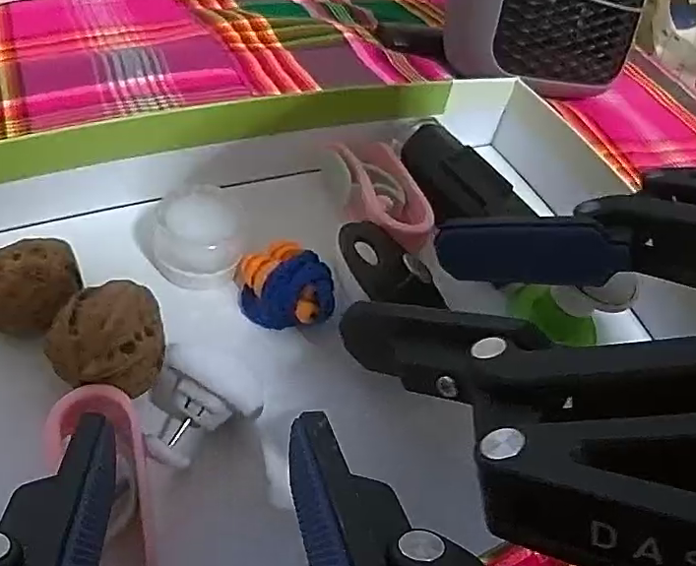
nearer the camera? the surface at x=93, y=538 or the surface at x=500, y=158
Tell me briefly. Pretty sure it's the surface at x=93, y=538.
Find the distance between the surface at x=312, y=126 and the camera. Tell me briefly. Estimated at 20.2cm.
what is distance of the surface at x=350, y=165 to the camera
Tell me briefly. I'd estimate 19.9cm.
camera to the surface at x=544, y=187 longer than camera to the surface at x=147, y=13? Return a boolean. false
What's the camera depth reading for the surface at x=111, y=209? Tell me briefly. I'd estimate 18.3cm.
